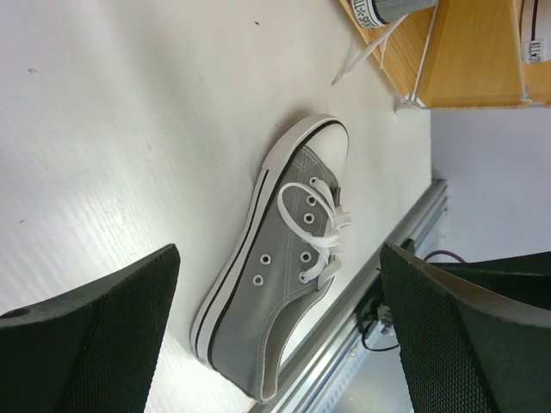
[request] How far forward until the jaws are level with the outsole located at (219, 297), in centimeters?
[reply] Approximately 3.9 centimeters.
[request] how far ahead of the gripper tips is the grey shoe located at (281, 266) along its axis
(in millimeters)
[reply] Approximately 57 millimeters.
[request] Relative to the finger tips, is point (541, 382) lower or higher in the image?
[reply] Lower.
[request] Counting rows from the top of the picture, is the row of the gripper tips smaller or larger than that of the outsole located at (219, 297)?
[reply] Smaller.
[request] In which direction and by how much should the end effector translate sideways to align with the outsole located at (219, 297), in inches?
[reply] Left 1.9 inches.
